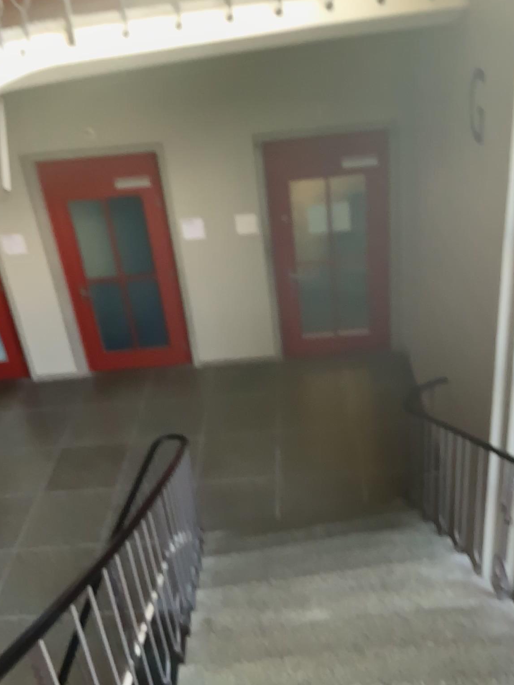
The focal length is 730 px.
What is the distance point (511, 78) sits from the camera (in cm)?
363

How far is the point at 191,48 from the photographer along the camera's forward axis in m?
4.06

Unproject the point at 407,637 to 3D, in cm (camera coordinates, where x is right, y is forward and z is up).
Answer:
(69, 332, -136)

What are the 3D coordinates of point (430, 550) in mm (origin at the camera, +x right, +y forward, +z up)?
(1087, 4502, -1299)

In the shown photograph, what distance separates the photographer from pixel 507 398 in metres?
4.16

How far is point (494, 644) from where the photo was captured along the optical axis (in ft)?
10.5

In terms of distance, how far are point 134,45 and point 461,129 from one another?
1.90 m

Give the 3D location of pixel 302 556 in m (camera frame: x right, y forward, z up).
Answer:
(0.29, 4.57, -1.36)

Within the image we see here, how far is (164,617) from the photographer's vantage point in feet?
11.4

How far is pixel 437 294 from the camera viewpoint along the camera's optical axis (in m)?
4.95

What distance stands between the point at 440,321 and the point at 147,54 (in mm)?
2500

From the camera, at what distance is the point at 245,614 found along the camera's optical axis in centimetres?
379

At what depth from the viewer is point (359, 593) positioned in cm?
391

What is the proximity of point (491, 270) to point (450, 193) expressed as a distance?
0.70 metres

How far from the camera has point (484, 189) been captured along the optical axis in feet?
13.4
